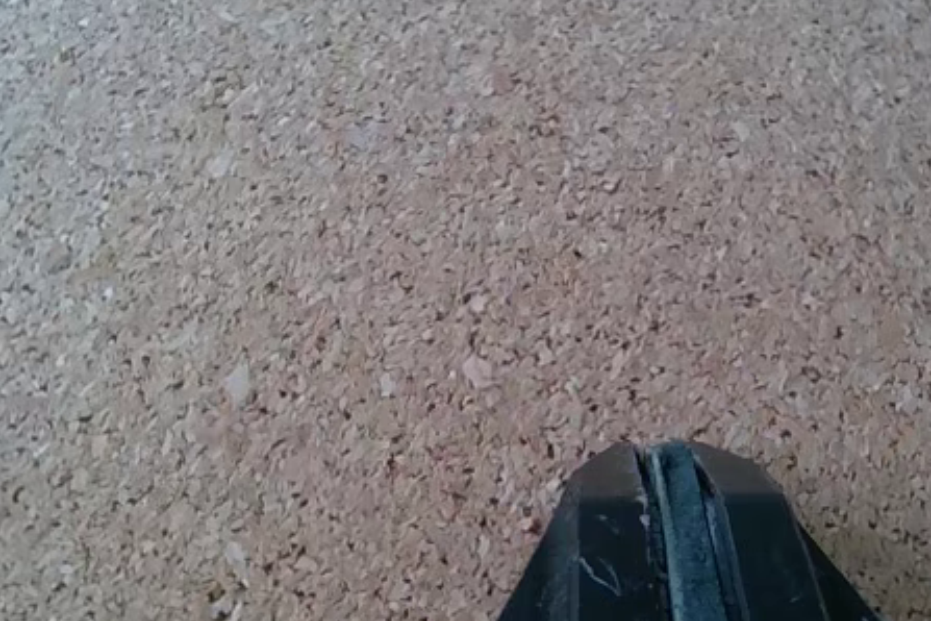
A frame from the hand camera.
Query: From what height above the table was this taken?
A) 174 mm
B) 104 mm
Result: B
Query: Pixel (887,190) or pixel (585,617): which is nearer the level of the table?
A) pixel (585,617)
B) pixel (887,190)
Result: B
